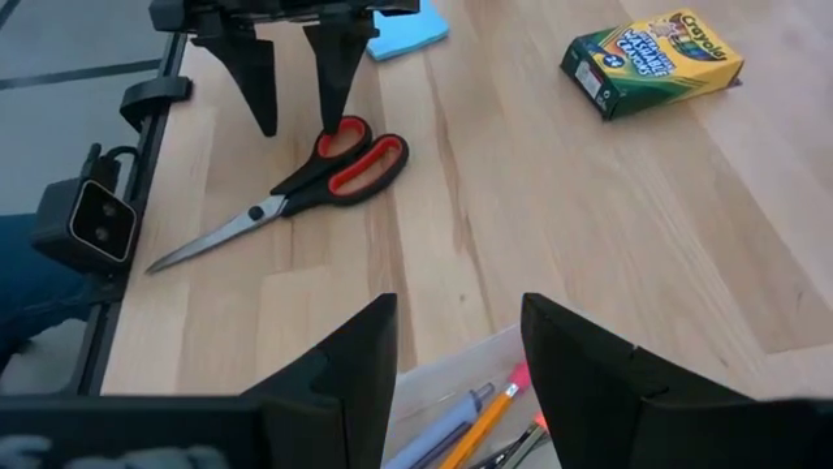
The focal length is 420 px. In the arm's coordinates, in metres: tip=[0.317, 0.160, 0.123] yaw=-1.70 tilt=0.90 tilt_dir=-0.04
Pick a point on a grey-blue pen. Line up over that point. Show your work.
Grey-blue pen: at (461, 416)
Going straight down, the gripper lands at: (466, 397)
Error right in the picture ≈ -0.003 m
Error up in the picture ≈ -0.009 m
Picture right, in the arm's axes = (cos(yaw), sin(yaw)) = (cos(-1.70), sin(-1.70)) = (-0.129, -0.992)
Picture up, in the arm's axes = (-sin(yaw), cos(yaw)) = (0.992, -0.129)
Move = error right · picture right + error up · picture up = -0.003 · (-0.129, -0.992) + (-0.009) · (0.992, -0.129) = (-0.009, 0.004) m
New position = tip + move = (0.317, 0.160) + (-0.009, 0.004) = (0.308, 0.164) m
Length of the move = √((-0.009)² + 0.004²) = 0.010 m
Lined up to begin with (within 0.02 m)? 0.010 < 0.02, so yes
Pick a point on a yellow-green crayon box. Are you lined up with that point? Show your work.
Yellow-green crayon box: at (657, 60)
Going straight down, the gripper lands at: (466, 397)
Error right in the picture ≈ 0.154 m
Error up in the picture ≈ 0.232 m
Picture right, in the arm's axes = (cos(yaw), sin(yaw)) = (cos(-1.70), sin(-1.70)) = (-0.129, -0.992)
Picture up, in the arm's axes = (-sin(yaw), cos(yaw)) = (0.992, -0.129)
Move = error right · picture right + error up · picture up = 0.154 · (-0.129, -0.992) + 0.232 · (0.992, -0.129) = (0.210, -0.183) m
New position = tip + move = (0.317, 0.160) + (0.210, -0.183) = (0.527, -0.023) m
Length of the move = √(0.210² + (-0.183)²) = 0.279 m
Lined up (within 0.02 m)? 0.279 ≥ 0.02, so no
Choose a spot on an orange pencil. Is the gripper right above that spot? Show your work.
Orange pencil: at (518, 378)
Going straight down, the gripper lands at: (466, 397)
Error right in the picture ≈ 0.028 m
Error up in the picture ≈ 0.009 m
Picture right, in the arm's axes = (cos(yaw), sin(yaw)) = (cos(-1.70), sin(-1.70)) = (-0.129, -0.992)
Picture up, in the arm's axes = (-sin(yaw), cos(yaw)) = (0.992, -0.129)
Move = error right · picture right + error up · picture up = 0.028 · (-0.129, -0.992) + 0.009 · (0.992, -0.129) = (0.005, -0.029) m
New position = tip + move = (0.317, 0.160) + (0.005, -0.029) = (0.322, 0.131) m
Length of the move = √(0.005² + (-0.029)²) = 0.029 m
Lined up (within 0.02 m)? 0.029 ≥ 0.02, so no
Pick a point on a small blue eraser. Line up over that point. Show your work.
Small blue eraser: at (411, 31)
Going straight down, the gripper lands at: (466, 397)
Error right in the picture ≈ -0.032 m
Error up in the picture ≈ 0.314 m
Picture right, in the arm's axes = (cos(yaw), sin(yaw)) = (cos(-1.70), sin(-1.70)) = (-0.129, -0.992)
Picture up, in the arm's axes = (-sin(yaw), cos(yaw)) = (0.992, -0.129)
Move = error right · picture right + error up · picture up = -0.032 · (-0.129, -0.992) + 0.314 · (0.992, -0.129) = (0.316, -0.009) m
New position = tip + move = (0.317, 0.160) + (0.316, -0.009) = (0.633, 0.151) m
Length of the move = √(0.316² + (-0.009)²) = 0.316 m
Lined up to begin with (within 0.02 m)? 0.316 ≥ 0.02, so no
